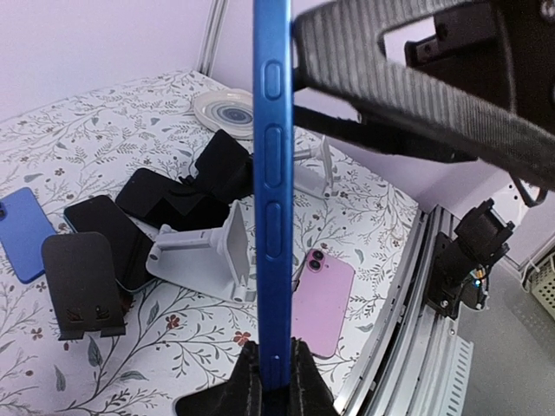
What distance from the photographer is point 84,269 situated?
8.69 inches

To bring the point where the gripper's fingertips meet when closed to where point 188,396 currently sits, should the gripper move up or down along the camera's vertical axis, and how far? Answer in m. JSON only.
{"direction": "down", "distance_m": 0.122}

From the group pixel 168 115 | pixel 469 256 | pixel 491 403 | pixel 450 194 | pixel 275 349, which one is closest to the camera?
pixel 275 349

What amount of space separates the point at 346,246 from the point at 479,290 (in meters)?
0.29

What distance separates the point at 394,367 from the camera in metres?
0.30

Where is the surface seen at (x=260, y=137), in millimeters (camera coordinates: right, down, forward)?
(-2, -12, 51)

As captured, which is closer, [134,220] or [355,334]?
[355,334]

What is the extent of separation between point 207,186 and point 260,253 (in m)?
0.37

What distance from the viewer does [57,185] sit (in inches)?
13.45

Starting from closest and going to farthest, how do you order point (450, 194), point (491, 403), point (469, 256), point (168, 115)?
point (491, 403)
point (469, 256)
point (168, 115)
point (450, 194)

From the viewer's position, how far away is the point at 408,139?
0.460 feet

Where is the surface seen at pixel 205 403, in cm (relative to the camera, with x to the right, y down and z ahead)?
(-6.3, 18.0, 22.0)

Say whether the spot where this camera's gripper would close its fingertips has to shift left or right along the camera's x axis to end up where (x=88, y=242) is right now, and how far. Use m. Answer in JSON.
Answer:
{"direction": "left", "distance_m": 0.161}

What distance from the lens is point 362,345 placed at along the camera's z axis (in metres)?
0.32

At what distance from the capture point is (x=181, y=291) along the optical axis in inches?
11.89

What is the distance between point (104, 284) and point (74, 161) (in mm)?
260

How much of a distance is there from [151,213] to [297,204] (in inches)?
8.89

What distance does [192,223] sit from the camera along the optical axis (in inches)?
14.26

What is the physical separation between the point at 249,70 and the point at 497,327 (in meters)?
0.82

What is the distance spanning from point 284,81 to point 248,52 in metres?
0.77

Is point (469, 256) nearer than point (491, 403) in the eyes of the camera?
No

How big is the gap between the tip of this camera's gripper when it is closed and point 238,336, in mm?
213

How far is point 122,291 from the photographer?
0.27m

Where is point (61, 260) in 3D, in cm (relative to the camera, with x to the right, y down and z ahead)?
(-18.7, 5.0, 21.0)

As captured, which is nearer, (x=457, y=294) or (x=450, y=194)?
(x=457, y=294)

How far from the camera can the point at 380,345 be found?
0.32 m

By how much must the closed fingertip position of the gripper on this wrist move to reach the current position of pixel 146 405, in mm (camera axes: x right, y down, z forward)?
(-114, 128, 111)
